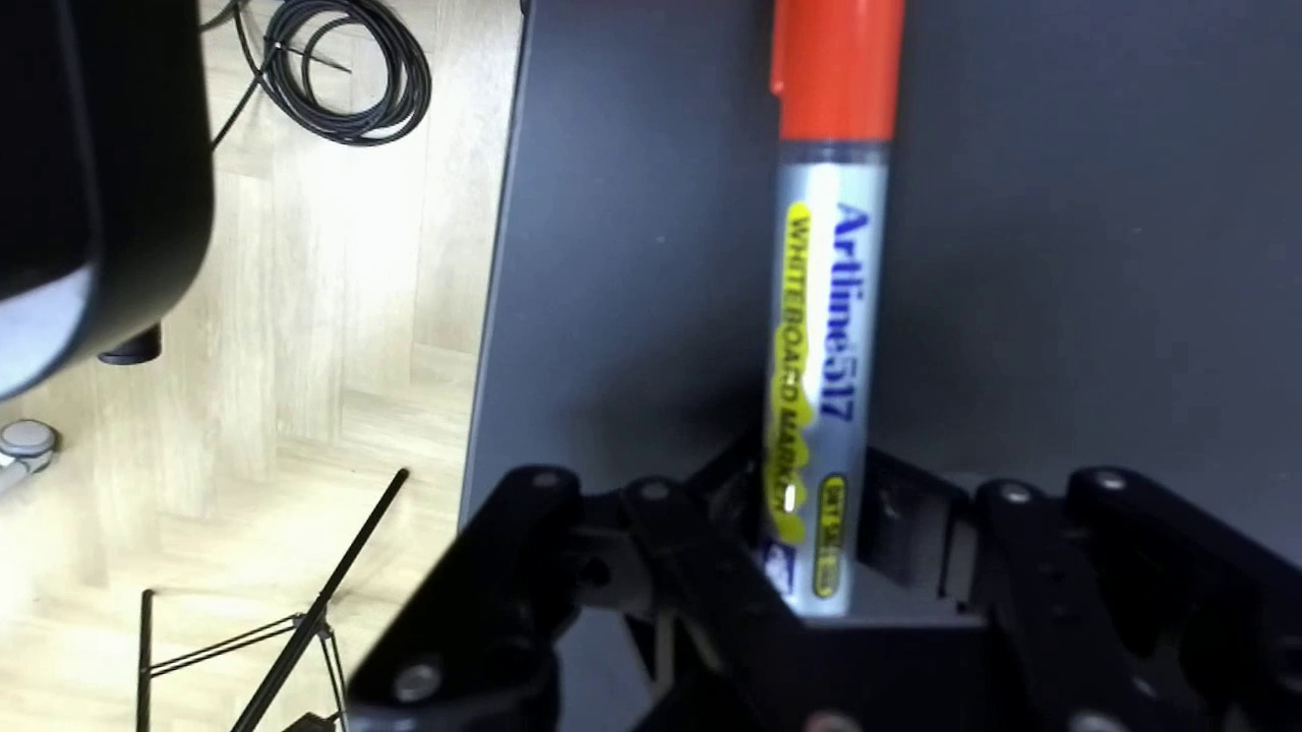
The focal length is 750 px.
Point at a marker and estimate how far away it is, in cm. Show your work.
Pixel: (829, 305)
Opposite edges: (772, 307), (875, 313)
Apparent size = sqrt((875 - 772)^2 + (313 - 307)^2) = 103 px
True size: about 1.8 cm
Depth = focal length * true size / apparent size = 750 * 1.8 / 103 = 13.1 cm
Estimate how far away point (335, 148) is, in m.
0.87
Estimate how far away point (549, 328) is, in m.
0.15
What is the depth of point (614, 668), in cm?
19.3
